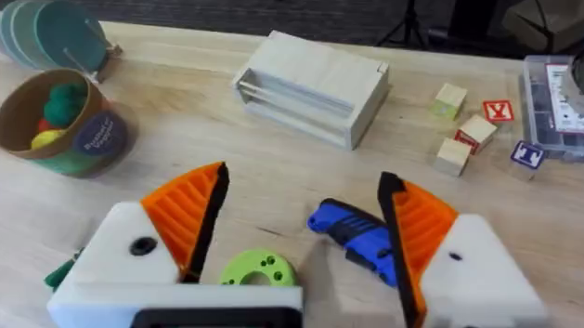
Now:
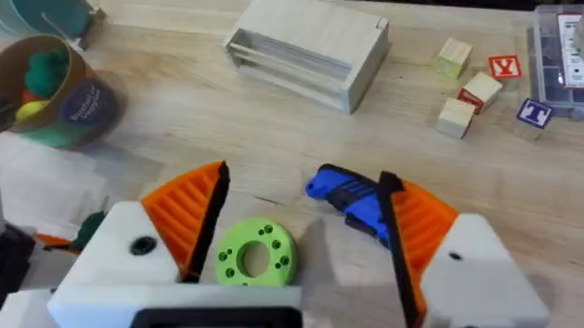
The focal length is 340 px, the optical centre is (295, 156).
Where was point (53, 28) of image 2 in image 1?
[73, 62]
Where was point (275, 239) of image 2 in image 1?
[277, 270]
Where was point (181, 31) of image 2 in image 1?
[193, 68]
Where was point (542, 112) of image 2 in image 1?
[535, 154]
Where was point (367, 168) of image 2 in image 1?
[368, 204]
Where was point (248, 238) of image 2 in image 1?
[250, 269]
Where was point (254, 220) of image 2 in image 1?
[257, 251]
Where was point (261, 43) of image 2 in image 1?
[268, 82]
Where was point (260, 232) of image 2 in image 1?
[262, 263]
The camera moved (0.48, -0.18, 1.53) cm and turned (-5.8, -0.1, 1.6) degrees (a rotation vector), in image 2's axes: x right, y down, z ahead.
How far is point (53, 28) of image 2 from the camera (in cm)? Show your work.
Same point in image 1: (73, 62)
Lens distortion: small
Without the rotation = (73, 62) rotated by (5.8, 0.1, -1.6) degrees = (63, 30)
Shift in x = 63 - 53 = 10 px
Pixels from centre = 63 - 295 = -232 px
Depth = (focal length * move right - pixels from centre * move ahead) / shift = (340 * 0.48 - (-232) * 1.53) / 10 = (163.2 - (-354.96)) / 10 = 518.16 / 10 = 51.8 cm
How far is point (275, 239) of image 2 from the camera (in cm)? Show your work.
Same point in image 1: (277, 270)
Lens distortion: small
Without the rotation = (277, 270) rotated by (5.8, 0.1, -1.6) degrees = (281, 233)
Shift in x = 281 - 275 = 6 px, too small to triangulate
Estimated depth: about 36.3 cm
